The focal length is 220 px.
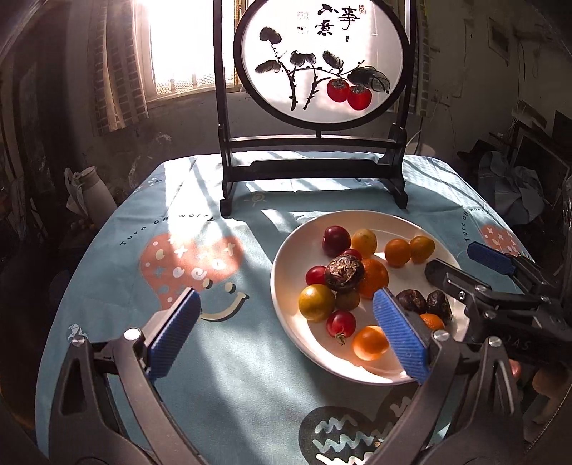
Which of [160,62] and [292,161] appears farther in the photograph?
[160,62]

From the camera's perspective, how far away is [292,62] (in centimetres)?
29.7

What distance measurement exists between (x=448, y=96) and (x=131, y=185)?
65.37 inches

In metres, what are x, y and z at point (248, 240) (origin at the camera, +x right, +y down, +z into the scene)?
(-0.054, 0.020, 0.316)

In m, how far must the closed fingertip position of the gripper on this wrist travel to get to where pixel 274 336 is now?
0.116

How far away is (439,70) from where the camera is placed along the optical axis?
2.347ft

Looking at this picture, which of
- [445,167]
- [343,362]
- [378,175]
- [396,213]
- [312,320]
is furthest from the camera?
[445,167]

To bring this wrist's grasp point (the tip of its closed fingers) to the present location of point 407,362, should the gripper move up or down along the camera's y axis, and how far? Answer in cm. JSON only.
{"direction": "down", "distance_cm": 2.1}

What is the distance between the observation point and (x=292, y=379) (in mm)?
175

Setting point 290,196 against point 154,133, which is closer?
point 290,196

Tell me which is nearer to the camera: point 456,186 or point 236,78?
point 456,186

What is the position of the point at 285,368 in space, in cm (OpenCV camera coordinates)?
(0.0, 13.9, 18.5)

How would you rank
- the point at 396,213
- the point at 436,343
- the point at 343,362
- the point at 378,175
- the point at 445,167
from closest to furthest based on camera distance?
the point at 436,343, the point at 343,362, the point at 396,213, the point at 378,175, the point at 445,167

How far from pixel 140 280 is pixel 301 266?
22.1 cm

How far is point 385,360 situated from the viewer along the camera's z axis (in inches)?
6.97

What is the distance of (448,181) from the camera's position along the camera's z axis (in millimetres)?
462

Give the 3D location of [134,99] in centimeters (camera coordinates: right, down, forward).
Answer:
(-68.5, -57.5, 69.1)

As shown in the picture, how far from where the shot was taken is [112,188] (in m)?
0.932

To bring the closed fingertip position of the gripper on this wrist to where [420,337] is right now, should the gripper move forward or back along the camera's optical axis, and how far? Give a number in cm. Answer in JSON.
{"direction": "back", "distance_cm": 6.4}

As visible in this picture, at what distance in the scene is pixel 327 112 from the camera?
0.347 meters

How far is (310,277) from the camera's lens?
0.245 meters

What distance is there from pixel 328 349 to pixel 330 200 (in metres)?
0.276

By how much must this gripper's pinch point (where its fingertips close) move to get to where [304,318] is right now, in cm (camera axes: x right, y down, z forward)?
(2.0, 6.3, 9.0)

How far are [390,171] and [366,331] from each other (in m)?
0.360

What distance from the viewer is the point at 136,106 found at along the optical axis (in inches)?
28.19

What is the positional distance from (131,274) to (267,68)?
1.291ft

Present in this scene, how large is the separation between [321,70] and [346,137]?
0.138m
